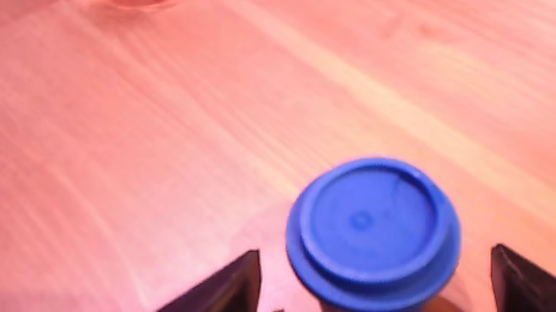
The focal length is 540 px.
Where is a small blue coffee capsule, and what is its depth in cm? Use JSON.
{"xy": [372, 253], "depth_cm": 10.4}
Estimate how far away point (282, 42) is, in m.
0.219
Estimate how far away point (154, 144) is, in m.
0.182
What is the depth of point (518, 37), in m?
0.218
